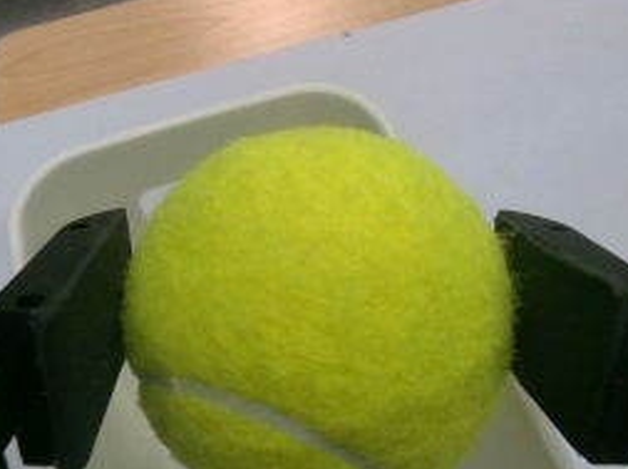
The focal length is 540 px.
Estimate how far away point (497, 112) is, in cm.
25.5
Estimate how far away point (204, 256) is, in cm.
8.4
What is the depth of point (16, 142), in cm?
26.9
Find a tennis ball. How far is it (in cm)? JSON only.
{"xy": [316, 308], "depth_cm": 7.8}
